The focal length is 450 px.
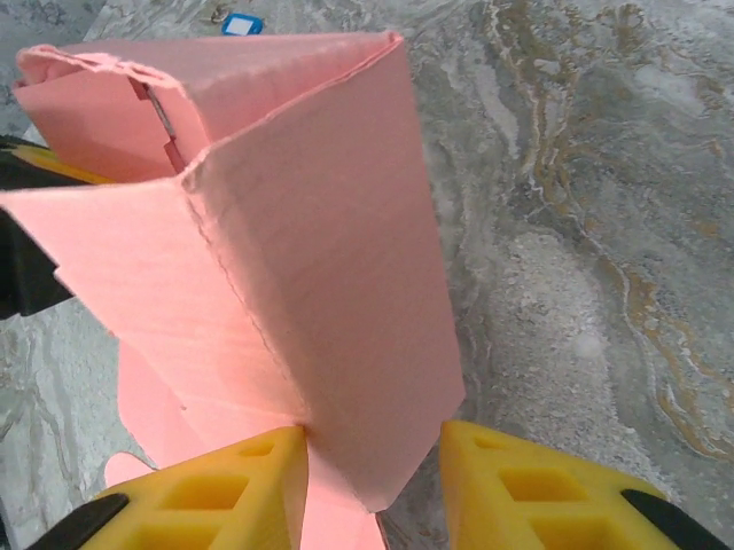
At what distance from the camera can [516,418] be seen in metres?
0.22

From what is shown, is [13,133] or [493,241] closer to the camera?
[493,241]

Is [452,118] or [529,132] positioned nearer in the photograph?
[529,132]

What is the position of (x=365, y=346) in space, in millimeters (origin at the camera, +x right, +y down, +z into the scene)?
(-1, 15, 95)

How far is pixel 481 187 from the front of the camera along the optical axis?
254mm

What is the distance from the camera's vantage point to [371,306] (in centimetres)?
9.3

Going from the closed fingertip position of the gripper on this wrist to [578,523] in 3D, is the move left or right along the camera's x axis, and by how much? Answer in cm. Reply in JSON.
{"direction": "right", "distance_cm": 2.7}

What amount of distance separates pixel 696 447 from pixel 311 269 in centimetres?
19.4

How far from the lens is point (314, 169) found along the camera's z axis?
2.81 inches

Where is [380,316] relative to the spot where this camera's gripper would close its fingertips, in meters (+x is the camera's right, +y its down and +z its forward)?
(0.001, -0.026, 0.004)

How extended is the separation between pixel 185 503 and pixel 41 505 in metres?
0.39

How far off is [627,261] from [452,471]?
17.4cm

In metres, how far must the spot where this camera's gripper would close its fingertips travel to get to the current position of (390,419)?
0.02

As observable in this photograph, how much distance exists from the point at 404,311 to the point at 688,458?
16.2cm

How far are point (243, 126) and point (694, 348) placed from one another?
21.0cm

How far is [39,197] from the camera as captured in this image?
7.1 cm

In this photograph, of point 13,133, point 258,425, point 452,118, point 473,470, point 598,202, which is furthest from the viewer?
point 13,133

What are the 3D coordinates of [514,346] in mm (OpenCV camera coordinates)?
(73, 36, 225)

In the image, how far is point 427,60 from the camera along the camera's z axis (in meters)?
0.29

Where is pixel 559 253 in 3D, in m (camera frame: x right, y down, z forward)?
(0.097, -0.011, 0.226)

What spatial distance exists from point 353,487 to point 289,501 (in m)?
0.03

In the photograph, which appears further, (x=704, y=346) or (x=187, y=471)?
(x=704, y=346)

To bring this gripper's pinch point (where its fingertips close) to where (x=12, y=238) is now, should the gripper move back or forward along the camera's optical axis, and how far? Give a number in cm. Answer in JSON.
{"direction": "forward", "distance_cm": 6.3}

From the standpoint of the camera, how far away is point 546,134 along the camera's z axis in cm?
24.4

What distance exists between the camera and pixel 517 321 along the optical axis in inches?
8.94

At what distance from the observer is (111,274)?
8.0 centimetres

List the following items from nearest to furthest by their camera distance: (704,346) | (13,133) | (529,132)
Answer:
(704,346) < (529,132) < (13,133)
